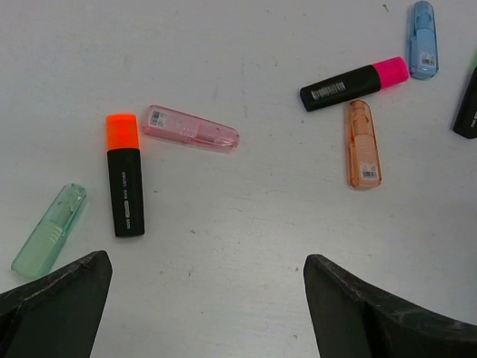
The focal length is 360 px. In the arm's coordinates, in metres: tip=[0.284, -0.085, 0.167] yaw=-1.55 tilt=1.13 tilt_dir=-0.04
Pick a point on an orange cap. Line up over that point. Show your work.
Orange cap: at (121, 126)
Spot straight below the gripper: (190, 286)
Offset right in the image ≈ -0.062 m
Offset up in the image ≈ 0.131 m
Image right, in the arm's axes = (cos(yaw), sin(yaw)) = (cos(-1.55), sin(-1.55)) = (0.021, -1.000)
Image up, in the arm's axes = (-sin(yaw), cos(yaw)) = (1.000, 0.021)
Move = offset right * image right + offset up * image up = -0.062 * (0.021, -1.000) + 0.131 * (1.000, 0.021) = (0.130, 0.065) m
New position = tip + move = (0.284, -0.085) + (0.130, 0.065) = (0.414, -0.020) m
Length of the move = sqrt(0.130^2 + 0.065^2) = 0.145 m
Already lined up (within 0.02 m)? 0.145 >= 0.02, so no
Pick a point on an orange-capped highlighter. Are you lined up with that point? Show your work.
Orange-capped highlighter: at (362, 141)
Spot straight below the gripper: (190, 286)
Offset right in the image ≈ 0.152 m
Offset up in the image ≈ 0.129 m
Image right, in the arm's axes = (cos(yaw), sin(yaw)) = (cos(-1.55), sin(-1.55)) = (0.021, -1.000)
Image up, in the arm's axes = (-sin(yaw), cos(yaw)) = (1.000, 0.021)
Move = offset right * image right + offset up * image up = 0.152 * (0.021, -1.000) + 0.129 * (1.000, 0.021) = (0.132, -0.149) m
New position = tip + move = (0.284, -0.085) + (0.132, -0.149) = (0.416, -0.234) m
Length of the move = sqrt(0.132^2 + (-0.149)^2) = 0.199 m
Lined up (within 0.02 m)? 0.199 >= 0.02, so no
